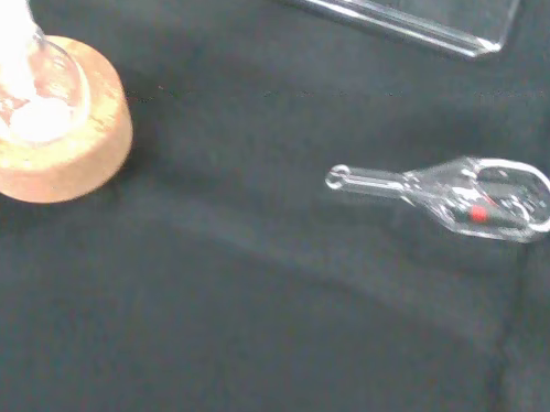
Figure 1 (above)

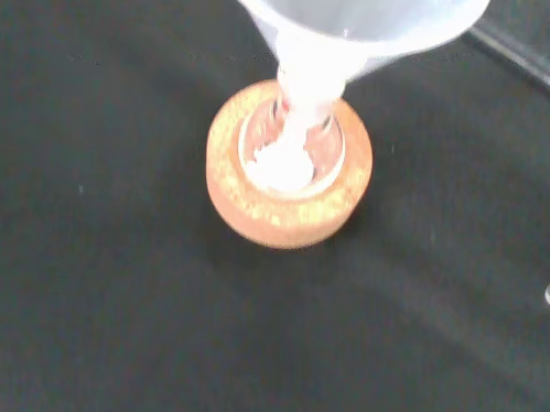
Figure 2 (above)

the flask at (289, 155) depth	306 mm.
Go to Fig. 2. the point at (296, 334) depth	314 mm.
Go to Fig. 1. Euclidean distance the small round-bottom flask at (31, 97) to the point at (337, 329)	172 mm.
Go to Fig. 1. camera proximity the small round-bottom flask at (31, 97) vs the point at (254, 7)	The small round-bottom flask at (31, 97).
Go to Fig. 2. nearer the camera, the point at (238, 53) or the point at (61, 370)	The point at (61, 370).
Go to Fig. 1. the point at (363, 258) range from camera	316 mm.
